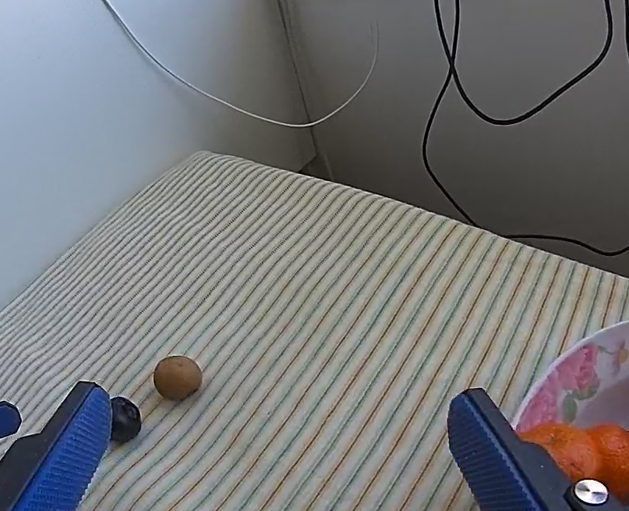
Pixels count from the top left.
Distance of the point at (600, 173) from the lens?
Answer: 0.402m
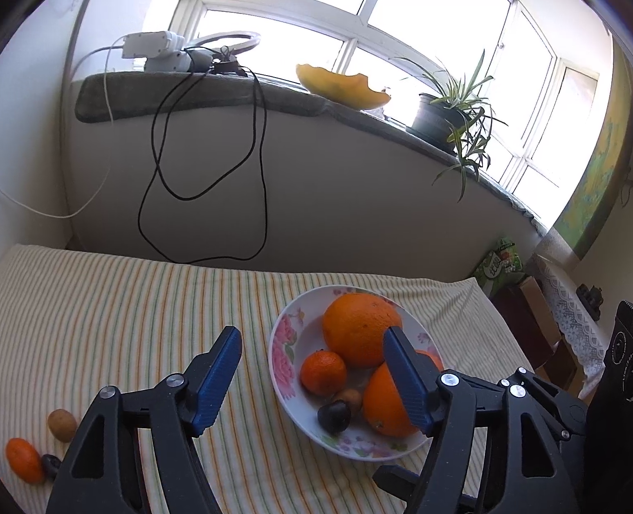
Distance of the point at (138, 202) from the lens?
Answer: 0.351m
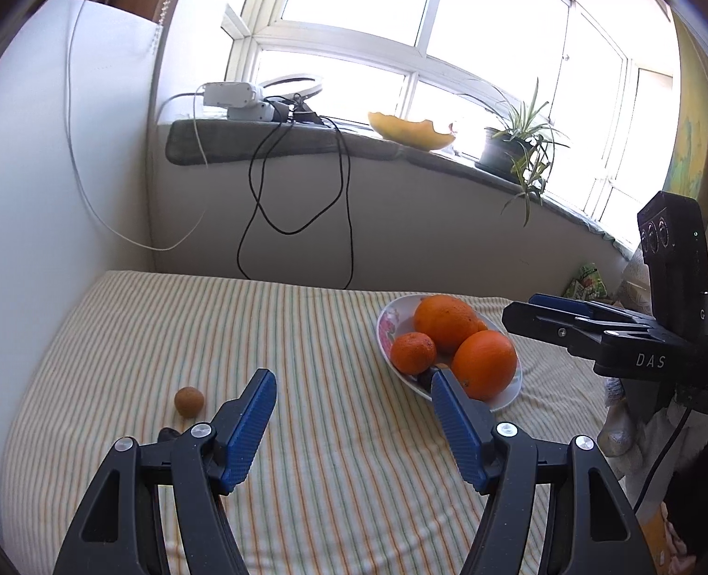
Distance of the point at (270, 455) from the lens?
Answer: 0.183m
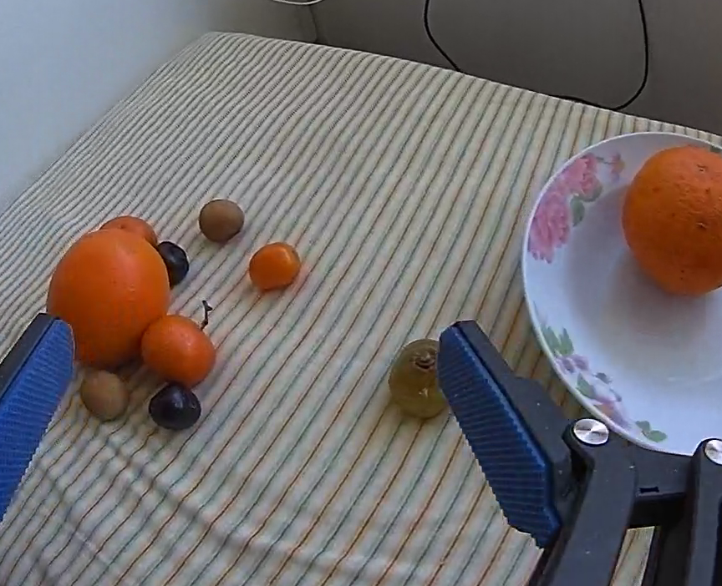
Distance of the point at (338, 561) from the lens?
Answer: 0.194m
